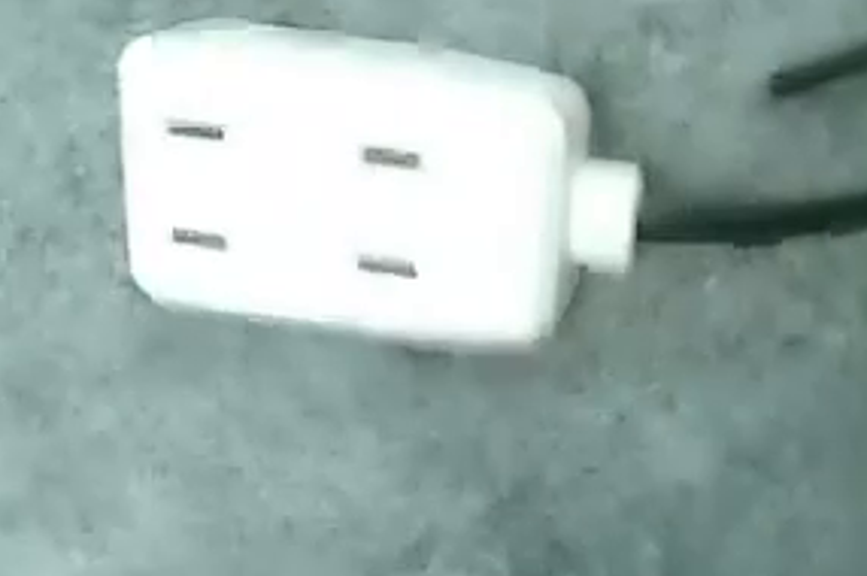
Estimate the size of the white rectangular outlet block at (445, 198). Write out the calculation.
Real size ≈ 5.7 cm
Endpoints: (121, 153), (632, 224)
Size in the image = √((632 - 121)² + (224 - 153)²) = 516 px
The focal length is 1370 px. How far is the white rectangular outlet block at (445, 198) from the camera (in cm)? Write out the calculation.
Distance = focal length · real size / size in the image = 1370 · 5.7 / 516 = 15.1 cm
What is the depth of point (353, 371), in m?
0.167
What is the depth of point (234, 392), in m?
0.168
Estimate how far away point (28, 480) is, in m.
0.167
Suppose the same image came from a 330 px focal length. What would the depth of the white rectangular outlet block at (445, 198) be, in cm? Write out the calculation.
Distance = focal length · real size / size in the image = 330 · 5.7 / 516 = 3.6 cm
